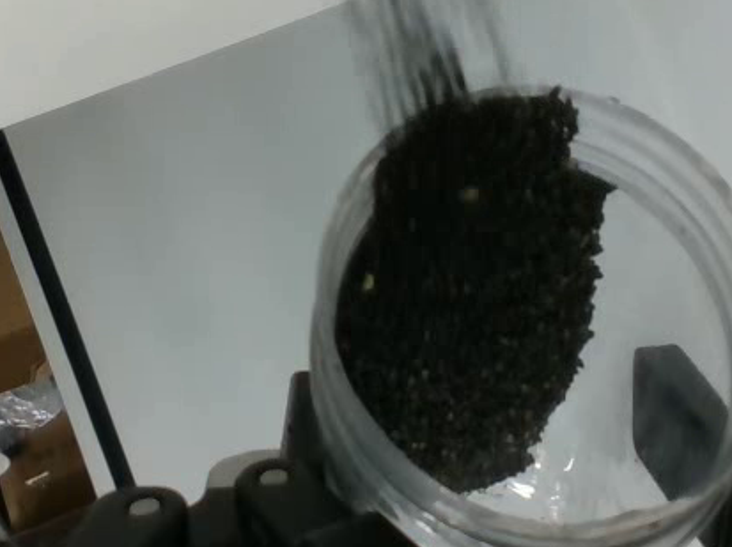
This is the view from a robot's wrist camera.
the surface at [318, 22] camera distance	111 centimetres
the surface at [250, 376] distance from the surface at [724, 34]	59 centimetres
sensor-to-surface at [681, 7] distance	108 centimetres
